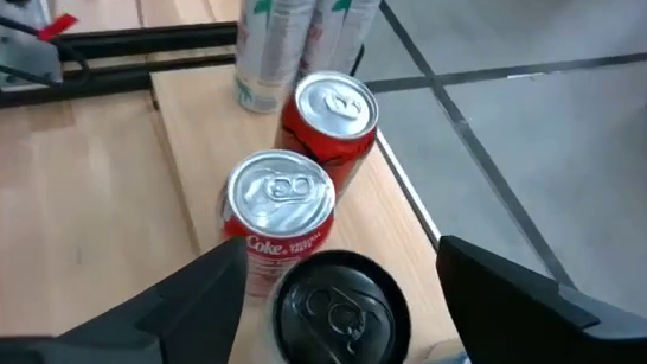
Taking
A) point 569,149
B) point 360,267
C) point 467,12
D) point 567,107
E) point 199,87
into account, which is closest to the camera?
point 360,267

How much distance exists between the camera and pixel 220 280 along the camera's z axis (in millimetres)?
81

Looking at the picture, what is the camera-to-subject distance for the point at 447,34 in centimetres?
211.4

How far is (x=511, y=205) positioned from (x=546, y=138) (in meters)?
0.52

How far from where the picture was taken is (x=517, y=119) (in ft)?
6.21

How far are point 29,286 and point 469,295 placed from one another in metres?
0.34

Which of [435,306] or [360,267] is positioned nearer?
[360,267]

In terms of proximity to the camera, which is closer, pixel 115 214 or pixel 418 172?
pixel 115 214

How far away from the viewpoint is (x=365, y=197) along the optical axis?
0.36m

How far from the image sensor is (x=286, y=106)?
0.25 m

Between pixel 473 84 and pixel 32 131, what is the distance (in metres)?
1.94

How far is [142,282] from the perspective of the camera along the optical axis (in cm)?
31.7

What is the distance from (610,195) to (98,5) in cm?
208.0

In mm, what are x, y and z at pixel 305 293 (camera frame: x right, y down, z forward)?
(-7, 41, 141)

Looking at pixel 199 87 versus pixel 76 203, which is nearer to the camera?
pixel 76 203

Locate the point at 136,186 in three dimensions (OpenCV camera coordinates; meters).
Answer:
(-0.176, 0.005, 0.358)

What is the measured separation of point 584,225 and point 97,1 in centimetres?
185.4

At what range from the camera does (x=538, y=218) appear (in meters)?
1.59

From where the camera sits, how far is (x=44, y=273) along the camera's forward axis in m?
0.30

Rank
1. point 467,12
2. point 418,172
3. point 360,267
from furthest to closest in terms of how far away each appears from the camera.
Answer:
point 467,12
point 418,172
point 360,267

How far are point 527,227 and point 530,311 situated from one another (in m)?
1.69

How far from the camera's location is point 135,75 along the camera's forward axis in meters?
0.40

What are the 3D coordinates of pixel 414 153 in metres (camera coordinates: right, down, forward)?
(0.374, -0.117, 1.608)
